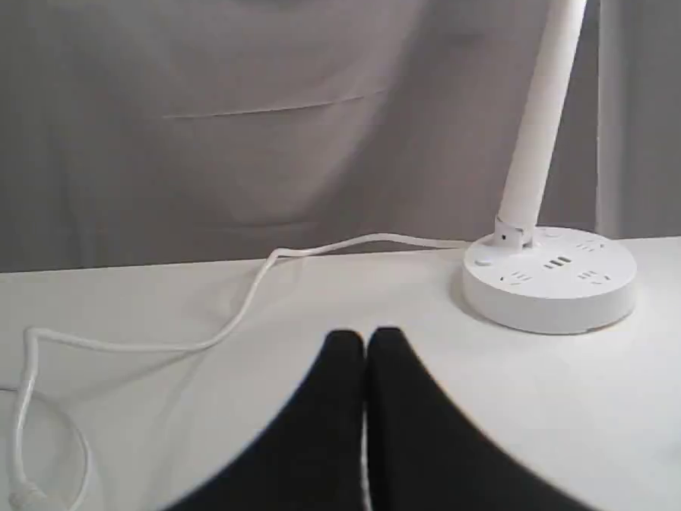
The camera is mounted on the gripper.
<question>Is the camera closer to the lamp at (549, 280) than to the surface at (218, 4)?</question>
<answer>Yes.</answer>
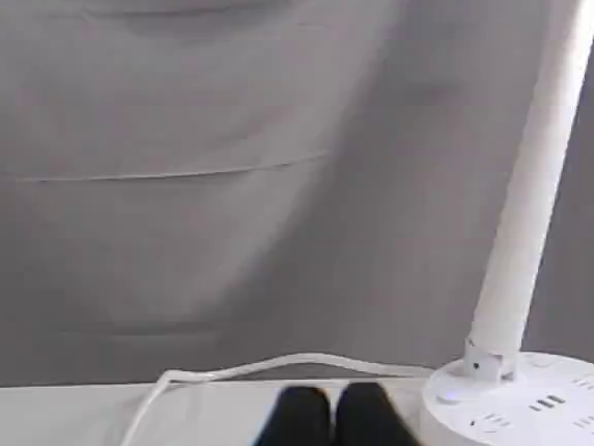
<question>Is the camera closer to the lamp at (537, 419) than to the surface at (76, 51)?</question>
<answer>Yes.</answer>
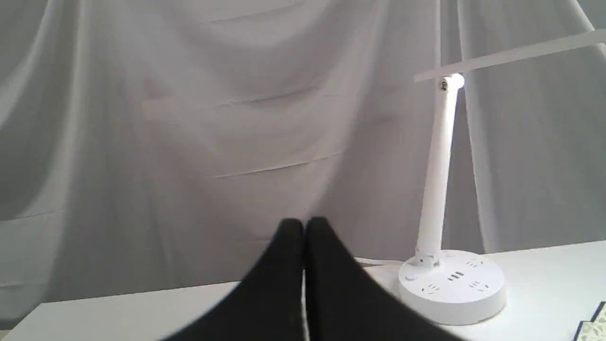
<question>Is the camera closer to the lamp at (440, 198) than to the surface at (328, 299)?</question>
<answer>No.</answer>
